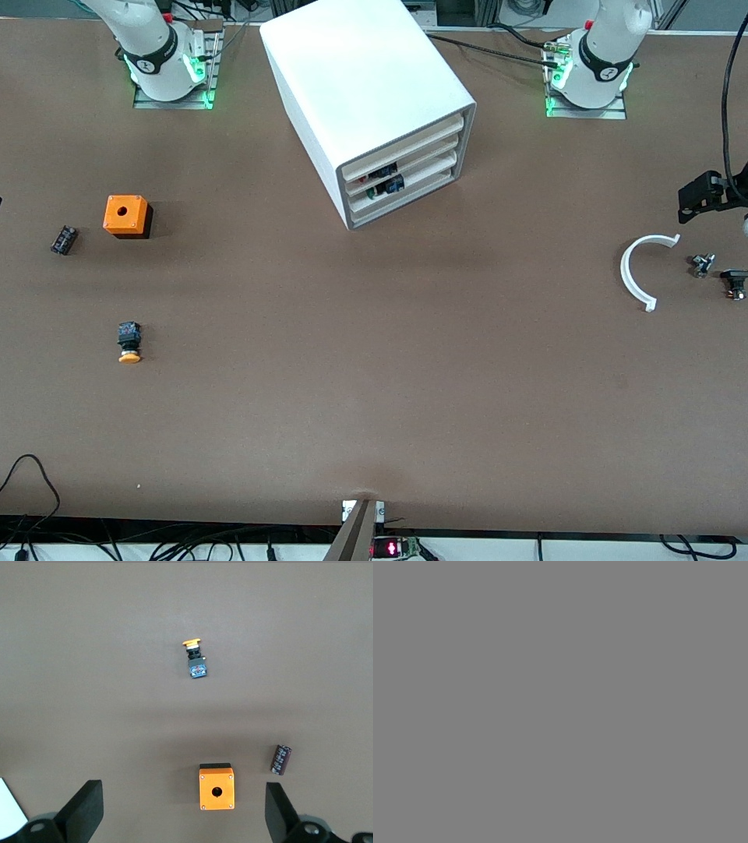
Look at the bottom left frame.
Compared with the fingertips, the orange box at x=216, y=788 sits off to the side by 0.039 metres right.
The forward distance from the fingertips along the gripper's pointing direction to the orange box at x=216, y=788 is 0.401 metres.
